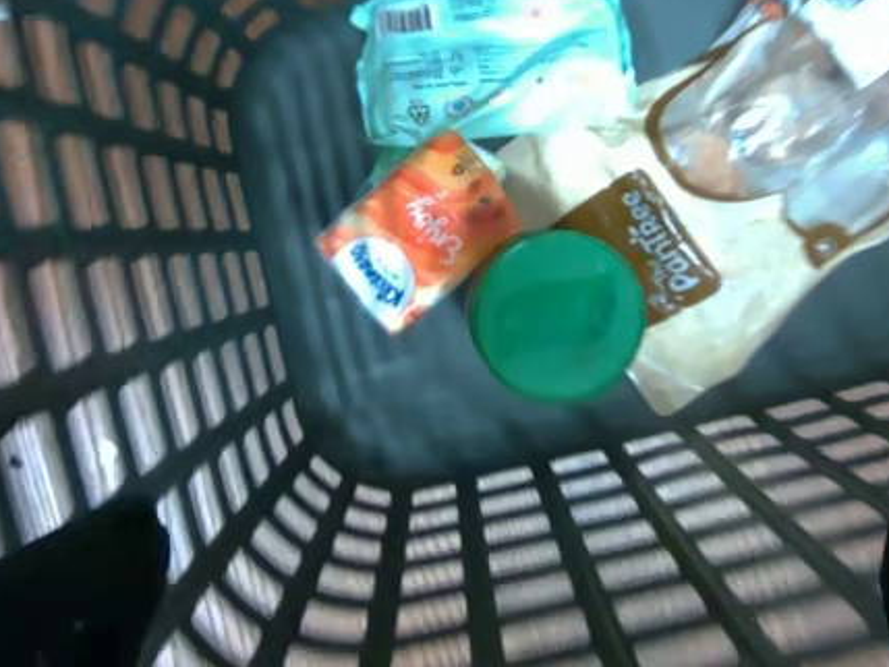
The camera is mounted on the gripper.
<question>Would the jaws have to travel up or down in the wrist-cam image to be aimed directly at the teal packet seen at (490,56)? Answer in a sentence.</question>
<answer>Shift up.</answer>
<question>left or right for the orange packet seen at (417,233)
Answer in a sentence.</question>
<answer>I'm going with left.</answer>
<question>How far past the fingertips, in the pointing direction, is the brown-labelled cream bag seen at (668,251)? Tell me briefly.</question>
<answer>Close to 23.1 centimetres.</answer>
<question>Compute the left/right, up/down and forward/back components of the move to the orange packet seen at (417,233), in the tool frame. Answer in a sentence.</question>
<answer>Shift 3.1 centimetres left, 2.9 centimetres down and 19.7 centimetres forward.</answer>
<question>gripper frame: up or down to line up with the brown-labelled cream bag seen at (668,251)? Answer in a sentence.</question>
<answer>Move the gripper down.</answer>
